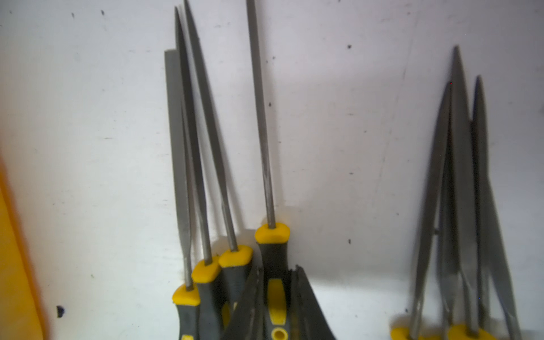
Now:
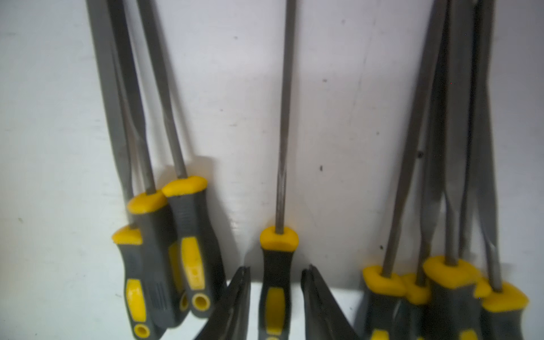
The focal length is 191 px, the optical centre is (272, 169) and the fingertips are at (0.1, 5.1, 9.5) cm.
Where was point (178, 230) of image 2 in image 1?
[231, 295]
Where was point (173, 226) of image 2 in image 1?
[225, 290]
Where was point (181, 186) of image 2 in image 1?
[234, 259]
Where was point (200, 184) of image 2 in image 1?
[249, 255]
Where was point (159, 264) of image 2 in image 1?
[213, 325]
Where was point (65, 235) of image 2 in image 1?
[126, 290]
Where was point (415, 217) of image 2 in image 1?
[437, 285]
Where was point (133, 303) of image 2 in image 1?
out of view
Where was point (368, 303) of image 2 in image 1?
out of view
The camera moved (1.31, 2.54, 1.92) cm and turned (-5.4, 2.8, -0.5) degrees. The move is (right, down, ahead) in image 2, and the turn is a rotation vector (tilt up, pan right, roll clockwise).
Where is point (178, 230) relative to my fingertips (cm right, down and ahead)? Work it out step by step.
In image 1: (231, 295)
Lens distortion: small
Corrected for the turn = (231, 295) rotated by (5.4, -2.8, 0.5) degrees = (223, 271)
Disparity in x = 223 − 178 = 45 px
Pixels from centre = 223 − 272 = -49 px
Depth = (focal length × move right − pixels from centre × move ahead) ÷ disparity = (191 × 1.31 − (-49) × 1.92) ÷ 45 = (250.21 − (-94.08)) ÷ 45 = 344.29 ÷ 45 = 7.7 cm
Right of the camera ≈ -3.7 cm
Down from the camera ≈ 2.3 cm
From the fingertips = (right, down, depth) − fingertips = (-3.7, 2.3, 7.7) − (0.1, 5.1, 9.5) = (-3.8, -2.8, -1.8) cm
Between the fingers? no
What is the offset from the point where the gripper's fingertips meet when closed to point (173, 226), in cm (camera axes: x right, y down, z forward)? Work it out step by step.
In image 1: (225, 290)
Lens distortion: small
Corrected for the turn = (225, 290) rotated by (5.4, -2.8, 0.5) degrees = (217, 267)
Disparity in x = 217 − 173 = 44 px
Pixels from centre = 217 − 272 = -55 px
Depth = (focal length × move right − pixels from centre × move ahead) ÷ disparity = (191 × 1.31 − (-55) × 1.92) ÷ 44 = (250.21 − (-105.6)) ÷ 44 = 355.81 ÷ 44 = 8.1 cm
Right of the camera = (x − centre x) × depth ÷ focal length = (173 − 272) × 8.1 ÷ 191 = -4.2 cm
Down from the camera = (y − centre y) × depth ÷ focal length = (226 − 169) × 8.1 ÷ 191 = 2.4 cm
From the fingertips = (right, down, depth) − fingertips = (-4.2, 2.4, 8.1) − (0.1, 5.1, 9.5) = (-4.3, -2.7, -1.4) cm
Between the fingers? no
